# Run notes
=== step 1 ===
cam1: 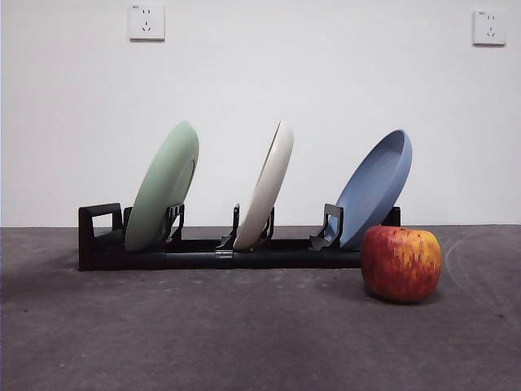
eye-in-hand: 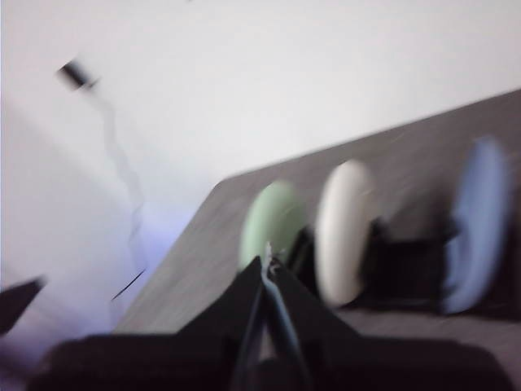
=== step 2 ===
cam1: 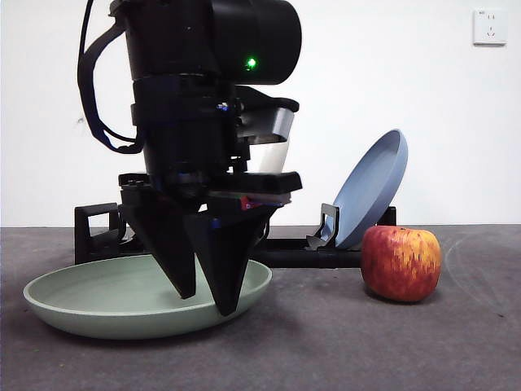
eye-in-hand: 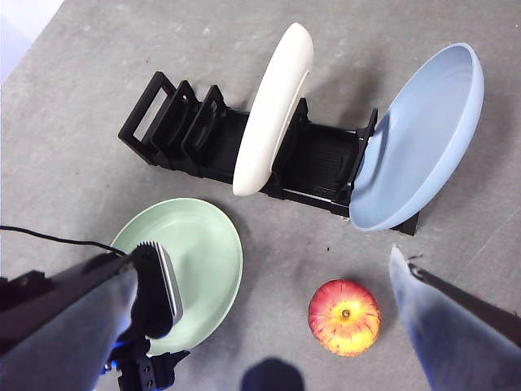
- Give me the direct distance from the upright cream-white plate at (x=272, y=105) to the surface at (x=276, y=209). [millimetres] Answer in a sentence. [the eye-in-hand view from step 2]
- They're about 190 mm apart.
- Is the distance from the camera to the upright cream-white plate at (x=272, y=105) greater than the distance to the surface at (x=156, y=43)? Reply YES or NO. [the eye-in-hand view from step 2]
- NO
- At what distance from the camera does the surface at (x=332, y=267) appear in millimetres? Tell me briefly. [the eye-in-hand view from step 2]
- 432 mm from the camera.
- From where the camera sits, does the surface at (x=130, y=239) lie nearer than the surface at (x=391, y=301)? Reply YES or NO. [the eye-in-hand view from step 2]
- NO
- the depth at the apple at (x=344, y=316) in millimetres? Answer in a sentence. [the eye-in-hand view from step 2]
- That's 349 mm.
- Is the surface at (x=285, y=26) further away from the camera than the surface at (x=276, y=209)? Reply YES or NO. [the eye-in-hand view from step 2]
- YES
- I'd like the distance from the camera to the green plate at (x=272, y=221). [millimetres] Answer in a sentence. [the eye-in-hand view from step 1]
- It's roughly 537 mm from the lens.
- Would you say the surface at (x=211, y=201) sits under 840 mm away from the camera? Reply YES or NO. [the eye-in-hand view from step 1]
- NO
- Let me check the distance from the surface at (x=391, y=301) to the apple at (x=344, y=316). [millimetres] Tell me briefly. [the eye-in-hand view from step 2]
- Close to 79 mm.
